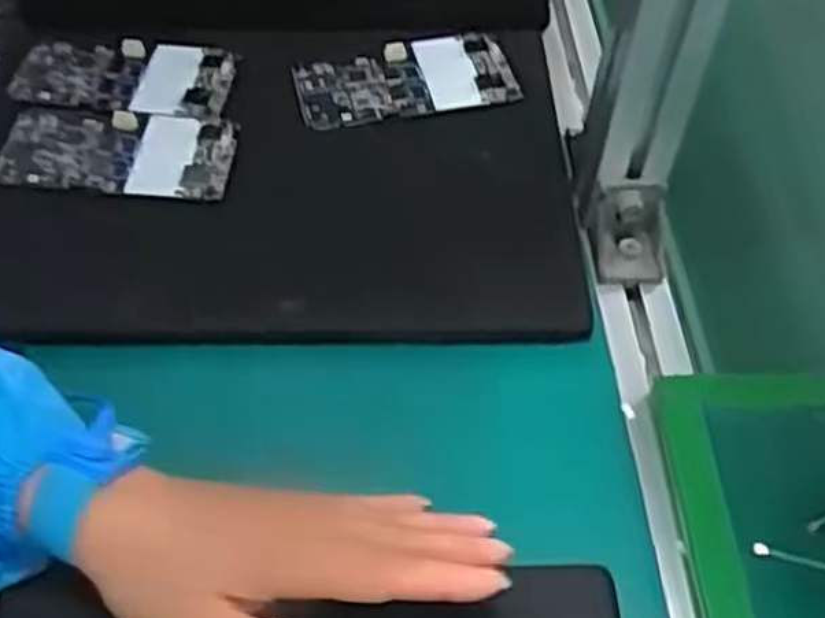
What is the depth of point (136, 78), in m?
0.576
